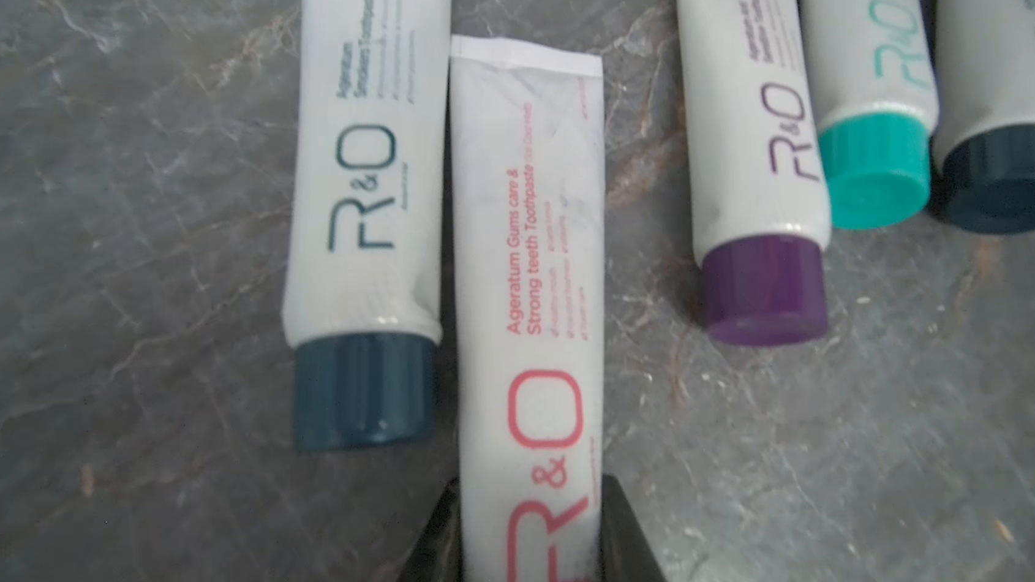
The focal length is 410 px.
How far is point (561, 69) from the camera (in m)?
0.100
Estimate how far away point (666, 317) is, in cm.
11.7
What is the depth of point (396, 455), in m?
0.099
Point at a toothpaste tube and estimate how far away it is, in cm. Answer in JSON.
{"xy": [528, 303], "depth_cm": 8.5}
